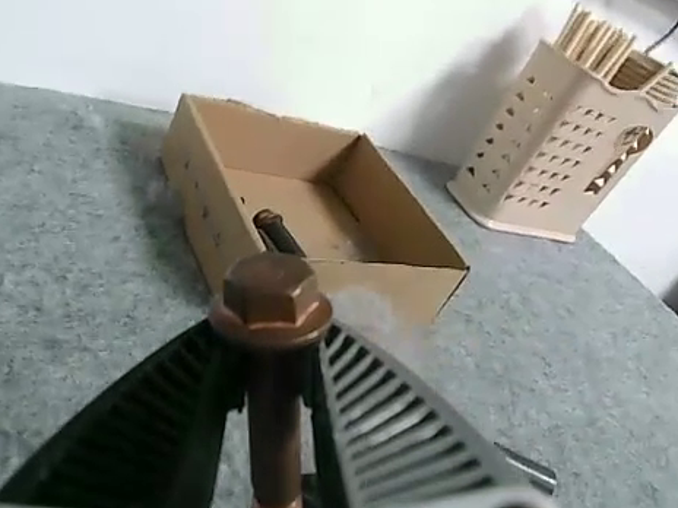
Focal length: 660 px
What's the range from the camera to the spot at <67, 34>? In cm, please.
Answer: 41.6
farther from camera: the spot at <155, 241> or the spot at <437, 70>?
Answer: spot at <437, 70>
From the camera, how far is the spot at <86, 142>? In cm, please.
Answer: 40.5
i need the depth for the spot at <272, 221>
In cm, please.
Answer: 40.1
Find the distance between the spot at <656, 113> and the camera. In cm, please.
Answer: 58.0
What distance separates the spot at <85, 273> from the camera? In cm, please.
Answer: 32.1
